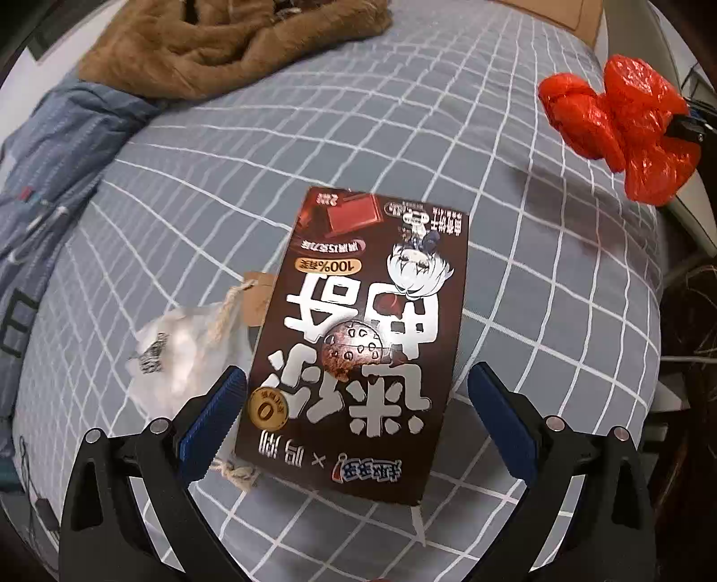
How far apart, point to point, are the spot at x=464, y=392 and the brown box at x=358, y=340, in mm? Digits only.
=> 78
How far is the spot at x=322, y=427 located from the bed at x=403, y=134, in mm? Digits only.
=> 243
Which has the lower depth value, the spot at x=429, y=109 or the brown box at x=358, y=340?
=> brown box at x=358, y=340
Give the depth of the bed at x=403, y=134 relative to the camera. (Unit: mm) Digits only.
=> 222
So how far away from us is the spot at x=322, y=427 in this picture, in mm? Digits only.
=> 111
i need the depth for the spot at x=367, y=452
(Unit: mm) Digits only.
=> 106
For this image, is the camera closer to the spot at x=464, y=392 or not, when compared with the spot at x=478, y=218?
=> Yes.
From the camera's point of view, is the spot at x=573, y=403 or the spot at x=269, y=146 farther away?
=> spot at x=269, y=146
